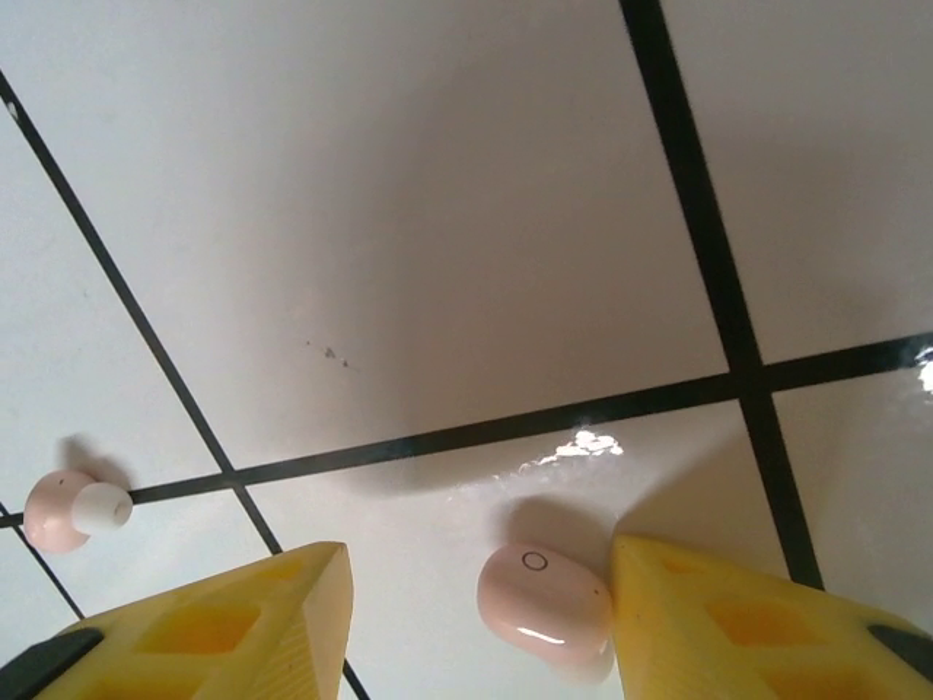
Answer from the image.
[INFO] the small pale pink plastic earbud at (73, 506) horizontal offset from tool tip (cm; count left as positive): +9.1
